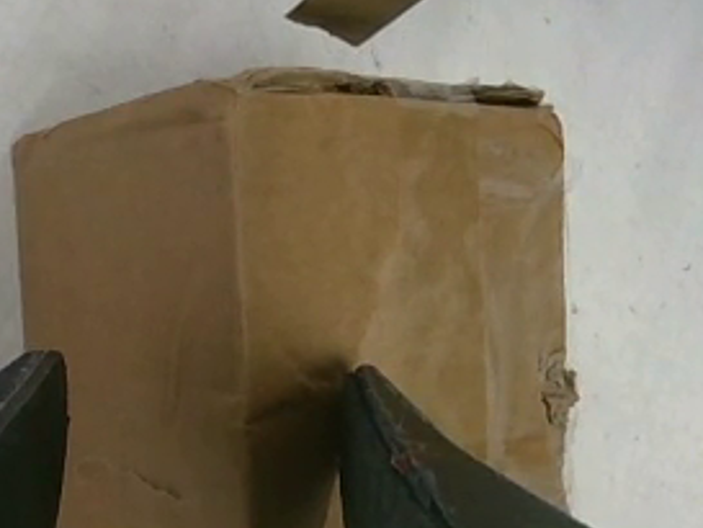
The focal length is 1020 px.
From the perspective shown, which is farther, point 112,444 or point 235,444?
point 112,444

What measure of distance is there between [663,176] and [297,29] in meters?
0.147

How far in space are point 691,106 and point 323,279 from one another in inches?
9.25

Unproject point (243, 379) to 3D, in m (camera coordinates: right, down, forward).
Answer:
(-0.014, 0.015, 0.131)

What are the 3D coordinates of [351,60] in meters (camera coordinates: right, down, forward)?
(0.000, -0.048, 0.243)

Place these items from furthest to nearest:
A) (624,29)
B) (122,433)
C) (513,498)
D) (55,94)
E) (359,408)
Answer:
(624,29)
(55,94)
(122,433)
(359,408)
(513,498)

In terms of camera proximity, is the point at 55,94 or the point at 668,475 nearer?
the point at 55,94

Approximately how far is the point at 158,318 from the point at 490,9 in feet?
0.539

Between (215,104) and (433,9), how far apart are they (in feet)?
0.467

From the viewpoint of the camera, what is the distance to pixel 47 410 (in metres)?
0.132

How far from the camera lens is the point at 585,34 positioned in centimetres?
30.3

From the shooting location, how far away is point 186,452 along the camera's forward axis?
141 mm

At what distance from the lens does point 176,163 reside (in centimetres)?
13.9

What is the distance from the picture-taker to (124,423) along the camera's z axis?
0.154m

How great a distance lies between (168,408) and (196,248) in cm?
2.5

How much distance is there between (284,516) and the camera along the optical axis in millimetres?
136

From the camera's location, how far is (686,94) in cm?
33.7

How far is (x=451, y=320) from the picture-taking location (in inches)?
6.25

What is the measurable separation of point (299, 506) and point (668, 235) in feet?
0.728

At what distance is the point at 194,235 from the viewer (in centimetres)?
13.7

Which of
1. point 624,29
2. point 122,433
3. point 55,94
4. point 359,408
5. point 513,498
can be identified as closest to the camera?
point 513,498

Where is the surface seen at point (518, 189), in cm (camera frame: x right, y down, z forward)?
(2.7, -1.2, 17.0)

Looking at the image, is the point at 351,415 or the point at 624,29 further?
the point at 624,29
